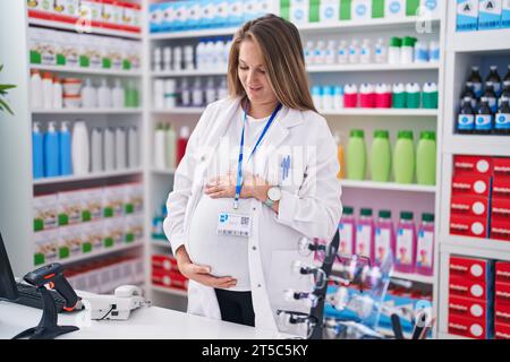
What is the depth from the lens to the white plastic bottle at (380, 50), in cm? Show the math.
Edges: (380, 38), (380, 63)
True size across the view ≈ 14.7 cm
Size in pixels = 63 − 38 = 25 px
Focal length ≈ 610 px
Distance from the camera = focal length × true size / size in pixels = 610 × 14.7 / 25 = 358.7 cm
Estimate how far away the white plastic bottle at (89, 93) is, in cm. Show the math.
Edges: (88, 78), (89, 108)
True size across the view ≈ 19.6 cm
Size in pixels = √((89 − 88)² + (108 − 78)²) = 30 px
Distance from the camera = focal length × true size / size in pixels = 610 × 19.6 / 30 = 398.5 cm
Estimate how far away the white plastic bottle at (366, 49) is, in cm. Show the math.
Edges: (366, 38), (365, 63)
True size across the view ≈ 14.7 cm
Size in pixels = √((366 − 365)² + (63 − 38)²) = 25 px
Distance from the camera = focal length × true size / size in pixels = 610 × 14.7 / 25 = 358.7 cm
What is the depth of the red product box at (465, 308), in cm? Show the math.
Edges: (448, 304), (488, 310)
True size across the view ≈ 20.9 cm
Size in pixels = √((488 − 448)² + (310 − 304)²) = 40 px
Distance from the camera = focal length × true size / size in pixels = 610 × 20.9 / 40 = 318.7 cm
